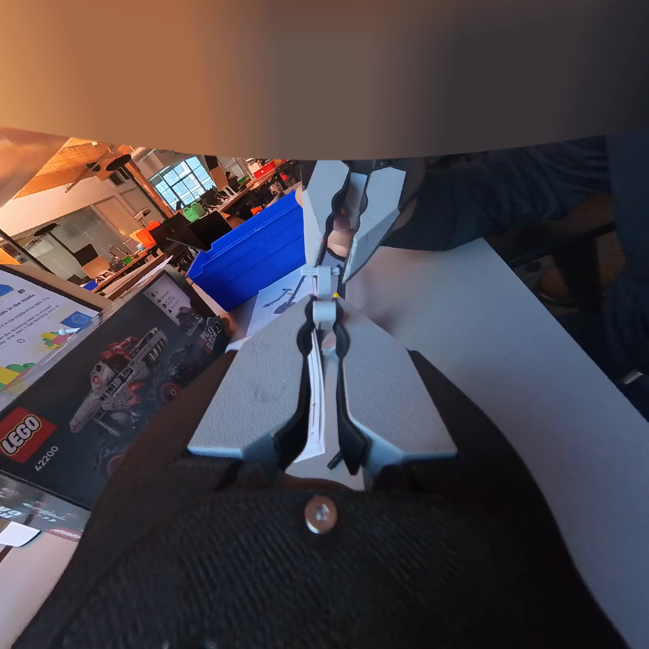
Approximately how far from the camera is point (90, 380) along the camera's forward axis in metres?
0.25

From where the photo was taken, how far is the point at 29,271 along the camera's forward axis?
16.16 inches

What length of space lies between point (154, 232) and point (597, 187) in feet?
16.70

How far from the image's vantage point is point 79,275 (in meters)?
4.75

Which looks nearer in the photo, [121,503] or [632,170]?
[121,503]

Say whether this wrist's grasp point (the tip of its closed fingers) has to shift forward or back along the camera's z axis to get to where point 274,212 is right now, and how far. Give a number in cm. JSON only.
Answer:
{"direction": "forward", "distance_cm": 51.1}

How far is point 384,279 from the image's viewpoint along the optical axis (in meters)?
0.35

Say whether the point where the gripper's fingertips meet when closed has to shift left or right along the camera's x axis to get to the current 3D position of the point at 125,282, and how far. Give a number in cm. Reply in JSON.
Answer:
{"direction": "left", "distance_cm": 137.2}

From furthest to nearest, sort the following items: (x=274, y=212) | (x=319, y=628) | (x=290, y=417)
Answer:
(x=274, y=212) > (x=290, y=417) > (x=319, y=628)

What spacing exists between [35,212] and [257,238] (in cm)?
690.9

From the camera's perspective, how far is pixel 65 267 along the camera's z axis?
4749 mm

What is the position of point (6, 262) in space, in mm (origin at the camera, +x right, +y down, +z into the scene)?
(-5248, -1018, 4495)

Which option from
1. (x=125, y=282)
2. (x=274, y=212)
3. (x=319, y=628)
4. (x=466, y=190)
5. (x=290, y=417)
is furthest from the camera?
(x=125, y=282)

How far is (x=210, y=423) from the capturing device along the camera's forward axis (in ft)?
0.23

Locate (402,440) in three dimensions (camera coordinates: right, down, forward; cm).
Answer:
(1.9, 2.8, 6.7)

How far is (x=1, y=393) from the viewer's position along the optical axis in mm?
241

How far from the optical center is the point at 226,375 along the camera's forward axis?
8.5cm

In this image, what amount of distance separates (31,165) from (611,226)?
6254mm

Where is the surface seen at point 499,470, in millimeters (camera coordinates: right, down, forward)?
(39, 32, 61)

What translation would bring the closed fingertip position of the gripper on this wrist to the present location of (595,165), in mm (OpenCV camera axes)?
(264, -139, 112)

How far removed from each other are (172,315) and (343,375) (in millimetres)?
341

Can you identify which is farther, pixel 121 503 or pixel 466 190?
pixel 466 190

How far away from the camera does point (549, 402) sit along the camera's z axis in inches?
6.37

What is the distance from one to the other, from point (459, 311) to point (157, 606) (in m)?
0.26

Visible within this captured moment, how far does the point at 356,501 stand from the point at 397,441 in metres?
0.02

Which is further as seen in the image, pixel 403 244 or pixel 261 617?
pixel 403 244

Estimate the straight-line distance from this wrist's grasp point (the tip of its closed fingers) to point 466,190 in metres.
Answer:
0.26
